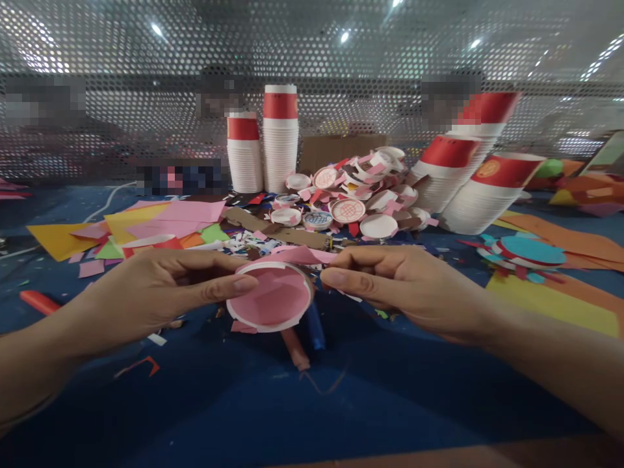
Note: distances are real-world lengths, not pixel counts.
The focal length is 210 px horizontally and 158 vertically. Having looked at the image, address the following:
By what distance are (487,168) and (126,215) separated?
1.858 feet

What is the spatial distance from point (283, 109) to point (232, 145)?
0.12 meters

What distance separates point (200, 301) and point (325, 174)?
0.34 meters

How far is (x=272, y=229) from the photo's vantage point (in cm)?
33.8

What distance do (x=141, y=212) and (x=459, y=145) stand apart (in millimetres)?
507

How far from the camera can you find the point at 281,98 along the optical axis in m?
0.35

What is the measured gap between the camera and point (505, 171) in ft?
1.05

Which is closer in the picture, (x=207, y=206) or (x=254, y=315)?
(x=254, y=315)

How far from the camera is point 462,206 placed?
0.37m

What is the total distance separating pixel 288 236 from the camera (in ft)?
1.08

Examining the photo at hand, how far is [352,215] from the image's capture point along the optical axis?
351 mm

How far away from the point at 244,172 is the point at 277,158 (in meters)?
0.08

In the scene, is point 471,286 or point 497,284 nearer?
point 471,286

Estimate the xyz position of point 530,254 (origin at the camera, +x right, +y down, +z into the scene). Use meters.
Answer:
(0.272, 0.034, 0.305)

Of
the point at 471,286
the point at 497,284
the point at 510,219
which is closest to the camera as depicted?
the point at 471,286

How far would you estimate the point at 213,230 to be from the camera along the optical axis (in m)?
0.33

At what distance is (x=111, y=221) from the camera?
0.30m

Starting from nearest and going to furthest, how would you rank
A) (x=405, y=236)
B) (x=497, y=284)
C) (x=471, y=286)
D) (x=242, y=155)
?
(x=471, y=286) → (x=497, y=284) → (x=405, y=236) → (x=242, y=155)

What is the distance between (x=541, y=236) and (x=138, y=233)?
2.193 feet

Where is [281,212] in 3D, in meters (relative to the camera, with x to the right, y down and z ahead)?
(-0.057, -0.052, 0.377)

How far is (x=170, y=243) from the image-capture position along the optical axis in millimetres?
218

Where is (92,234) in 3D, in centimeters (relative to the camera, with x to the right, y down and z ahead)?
(-34.0, 0.0, 28.3)

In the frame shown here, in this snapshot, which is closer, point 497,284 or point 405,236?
point 497,284
